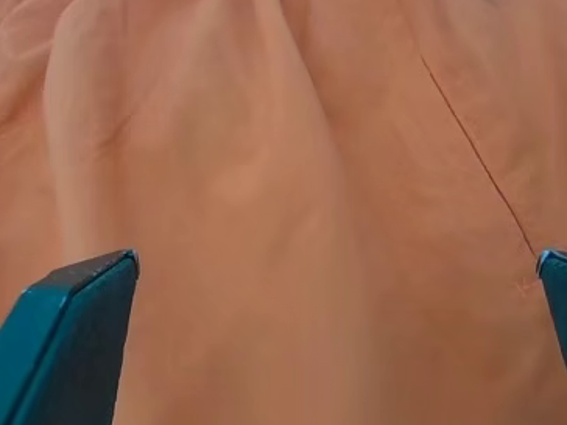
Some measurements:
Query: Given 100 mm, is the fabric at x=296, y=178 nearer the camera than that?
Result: No.
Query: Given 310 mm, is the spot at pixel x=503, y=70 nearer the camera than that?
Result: Yes.
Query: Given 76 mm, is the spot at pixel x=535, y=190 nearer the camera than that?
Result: No.
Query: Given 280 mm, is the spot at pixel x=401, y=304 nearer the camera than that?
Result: Yes.
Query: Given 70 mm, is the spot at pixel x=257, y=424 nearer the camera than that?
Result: No.
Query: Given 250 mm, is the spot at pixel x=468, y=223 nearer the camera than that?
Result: Yes.
